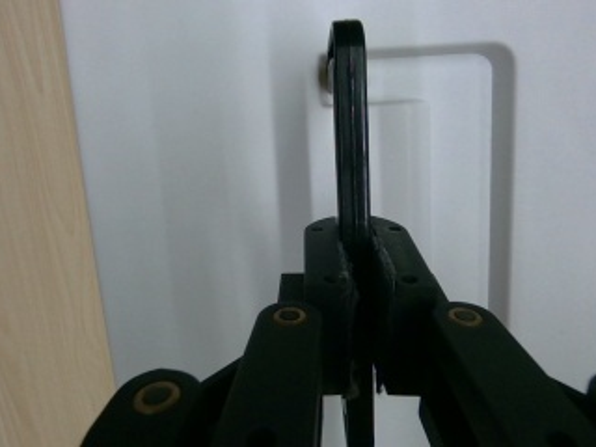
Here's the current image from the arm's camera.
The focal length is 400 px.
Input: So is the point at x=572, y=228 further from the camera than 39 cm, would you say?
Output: no
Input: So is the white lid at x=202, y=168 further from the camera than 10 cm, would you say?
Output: yes
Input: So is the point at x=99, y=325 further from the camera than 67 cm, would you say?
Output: no
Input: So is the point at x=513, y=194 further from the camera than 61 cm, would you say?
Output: no
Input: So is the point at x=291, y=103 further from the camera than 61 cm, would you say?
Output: no
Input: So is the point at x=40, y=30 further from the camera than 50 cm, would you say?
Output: no
